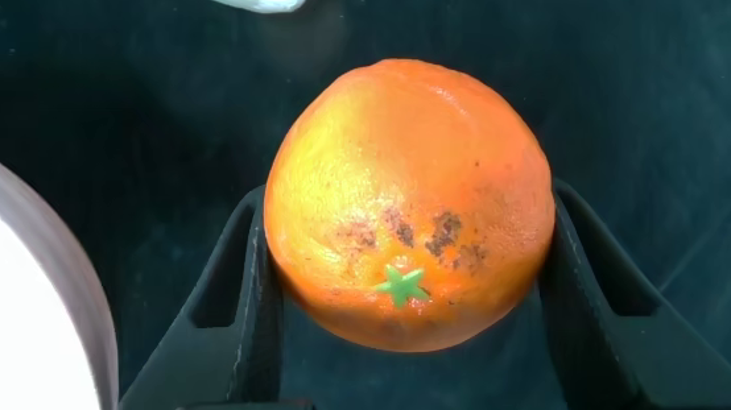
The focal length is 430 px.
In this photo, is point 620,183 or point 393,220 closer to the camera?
point 393,220

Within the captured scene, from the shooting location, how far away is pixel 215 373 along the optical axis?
0.071 metres

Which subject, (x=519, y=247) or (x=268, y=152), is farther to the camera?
(x=268, y=152)

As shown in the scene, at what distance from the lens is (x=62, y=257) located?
0.286 ft

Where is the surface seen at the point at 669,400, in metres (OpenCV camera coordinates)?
(0.046, 0.029, 0.063)

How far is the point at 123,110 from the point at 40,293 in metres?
0.080

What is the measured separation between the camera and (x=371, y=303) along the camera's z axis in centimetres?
8.4

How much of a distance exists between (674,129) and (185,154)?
0.210m

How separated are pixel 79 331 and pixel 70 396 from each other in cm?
1.2

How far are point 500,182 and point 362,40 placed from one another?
0.307 ft

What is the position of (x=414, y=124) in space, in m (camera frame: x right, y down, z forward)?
(0.010, -0.016, 0.083)

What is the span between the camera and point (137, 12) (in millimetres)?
134

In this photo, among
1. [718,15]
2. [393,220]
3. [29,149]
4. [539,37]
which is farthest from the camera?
[718,15]

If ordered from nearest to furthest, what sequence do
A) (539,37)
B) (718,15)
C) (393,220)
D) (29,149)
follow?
(393,220) < (29,149) < (539,37) < (718,15)

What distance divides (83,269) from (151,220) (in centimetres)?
4.8

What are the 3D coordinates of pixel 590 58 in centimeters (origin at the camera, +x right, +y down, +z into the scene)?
(9.5, -6.2, 17.8)

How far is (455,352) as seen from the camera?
0.179m

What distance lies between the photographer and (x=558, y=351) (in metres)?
0.091

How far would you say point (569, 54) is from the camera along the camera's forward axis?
0.175m

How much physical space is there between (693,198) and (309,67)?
0.190 metres

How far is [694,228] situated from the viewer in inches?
8.07

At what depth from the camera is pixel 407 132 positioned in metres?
0.082
